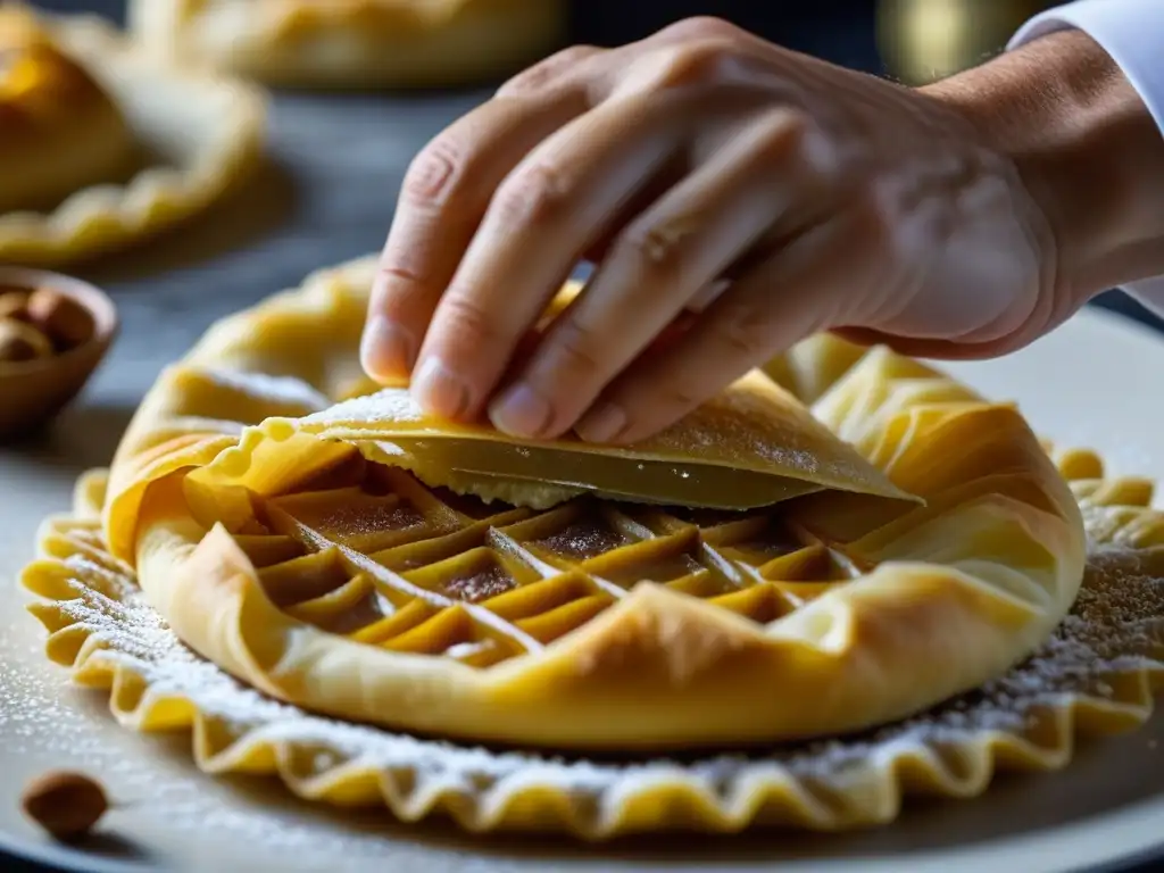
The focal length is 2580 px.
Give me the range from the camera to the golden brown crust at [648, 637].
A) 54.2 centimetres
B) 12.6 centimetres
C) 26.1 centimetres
A
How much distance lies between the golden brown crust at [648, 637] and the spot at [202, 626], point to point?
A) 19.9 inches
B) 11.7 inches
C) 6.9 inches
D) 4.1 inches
D
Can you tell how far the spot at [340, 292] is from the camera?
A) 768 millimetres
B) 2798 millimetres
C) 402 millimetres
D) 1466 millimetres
A
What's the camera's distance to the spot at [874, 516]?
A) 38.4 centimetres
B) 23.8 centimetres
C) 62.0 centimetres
C
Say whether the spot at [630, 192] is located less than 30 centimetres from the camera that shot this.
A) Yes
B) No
B
